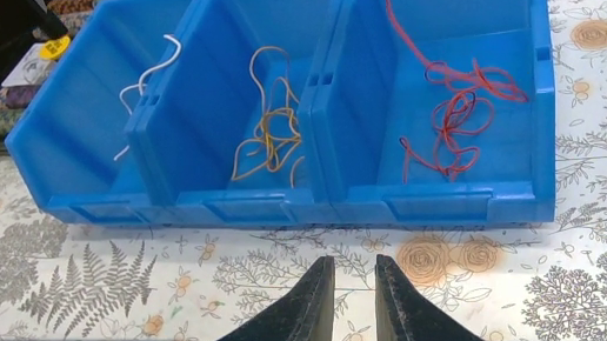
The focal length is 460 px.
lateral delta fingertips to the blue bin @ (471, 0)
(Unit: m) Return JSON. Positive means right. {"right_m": 0.104}
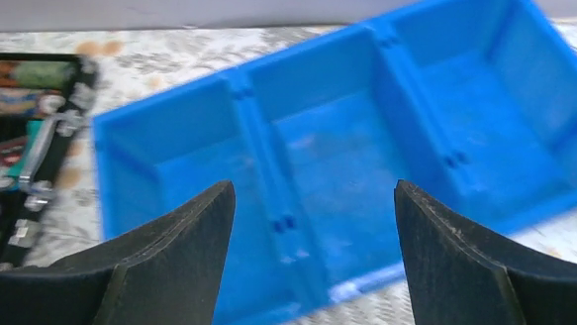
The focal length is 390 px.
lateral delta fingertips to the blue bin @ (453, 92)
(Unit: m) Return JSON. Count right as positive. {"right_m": 0.167}
